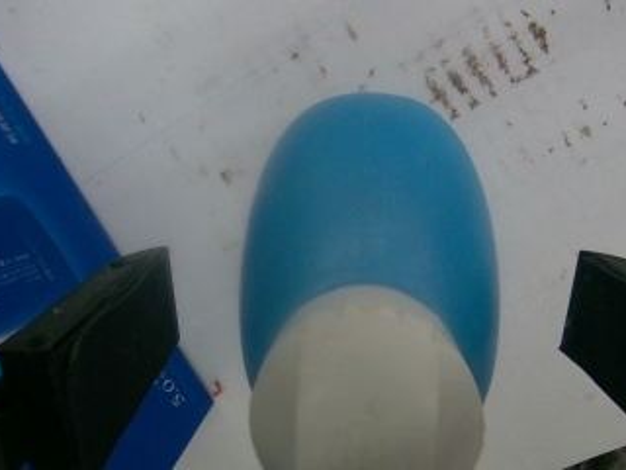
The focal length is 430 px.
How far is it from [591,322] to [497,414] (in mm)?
204

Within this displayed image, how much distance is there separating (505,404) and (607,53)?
203 mm

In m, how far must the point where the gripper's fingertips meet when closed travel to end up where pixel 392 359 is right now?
0.058

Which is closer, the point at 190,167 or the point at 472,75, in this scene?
the point at 472,75

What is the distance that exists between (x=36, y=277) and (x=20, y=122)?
98 millimetres

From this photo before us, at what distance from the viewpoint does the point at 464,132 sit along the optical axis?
8.86 inches

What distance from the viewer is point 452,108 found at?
0.223 meters

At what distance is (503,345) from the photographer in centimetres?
24.7

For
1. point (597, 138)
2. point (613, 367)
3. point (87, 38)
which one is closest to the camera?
point (613, 367)

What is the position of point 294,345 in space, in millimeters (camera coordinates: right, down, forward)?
(-3, 16, 60)

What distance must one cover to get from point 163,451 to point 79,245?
0.118 meters

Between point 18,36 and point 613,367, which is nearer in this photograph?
point 613,367

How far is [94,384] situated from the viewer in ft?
0.219

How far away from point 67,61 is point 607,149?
0.300 meters

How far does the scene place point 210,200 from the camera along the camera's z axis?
25.0cm

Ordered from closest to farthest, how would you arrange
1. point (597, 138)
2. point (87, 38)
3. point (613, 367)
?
point (613, 367)
point (597, 138)
point (87, 38)

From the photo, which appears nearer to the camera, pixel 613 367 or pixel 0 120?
pixel 613 367

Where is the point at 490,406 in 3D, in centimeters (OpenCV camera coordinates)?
(10.9, 10.5, 25.7)

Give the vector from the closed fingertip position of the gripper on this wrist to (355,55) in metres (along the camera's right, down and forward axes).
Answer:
(0.010, -0.102, 0.110)

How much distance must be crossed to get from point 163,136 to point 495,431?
10.57 inches

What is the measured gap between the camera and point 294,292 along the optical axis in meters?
0.074

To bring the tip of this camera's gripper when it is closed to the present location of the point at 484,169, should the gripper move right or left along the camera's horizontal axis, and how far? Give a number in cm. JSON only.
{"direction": "right", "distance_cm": 8.0}

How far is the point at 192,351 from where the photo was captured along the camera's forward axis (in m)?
0.272

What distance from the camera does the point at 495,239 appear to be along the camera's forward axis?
235mm

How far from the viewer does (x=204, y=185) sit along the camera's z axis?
0.815 ft

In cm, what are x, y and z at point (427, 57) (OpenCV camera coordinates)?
(6.0, -9.2, 21.9)

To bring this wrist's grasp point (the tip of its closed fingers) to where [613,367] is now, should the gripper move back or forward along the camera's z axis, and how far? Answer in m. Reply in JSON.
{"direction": "back", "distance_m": 0.034}
